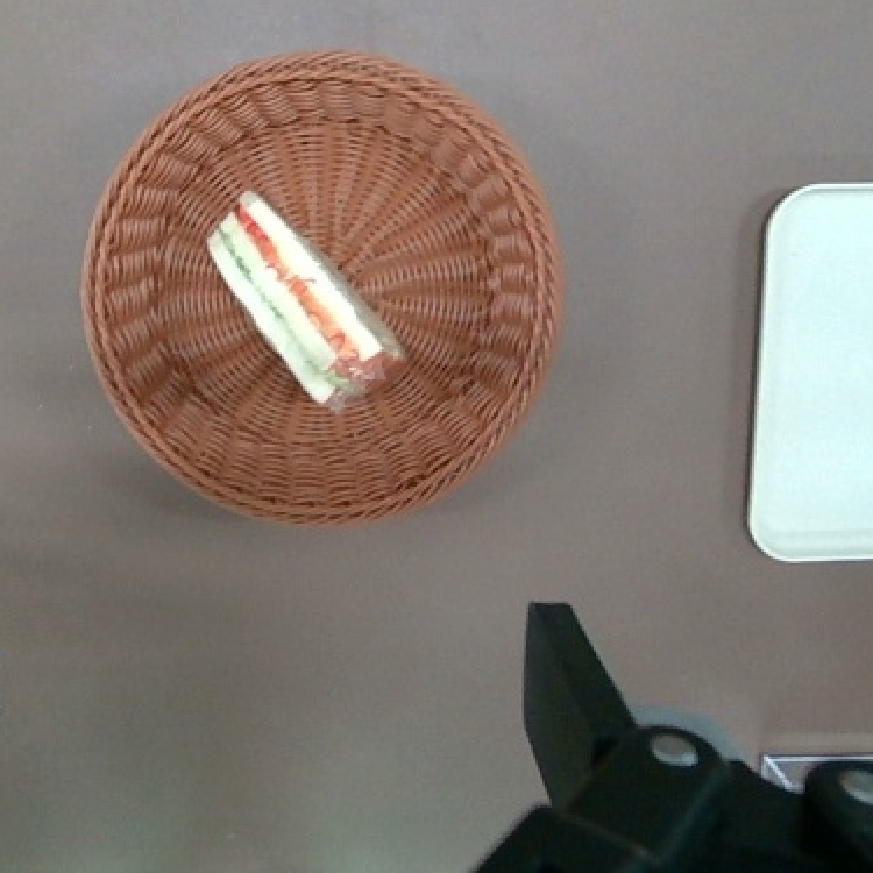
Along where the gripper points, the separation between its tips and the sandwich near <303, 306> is 34 cm.
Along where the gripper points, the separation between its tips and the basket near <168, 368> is 43 cm.
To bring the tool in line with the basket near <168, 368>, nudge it left.
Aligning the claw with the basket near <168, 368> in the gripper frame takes 9 cm left and 5 cm down.
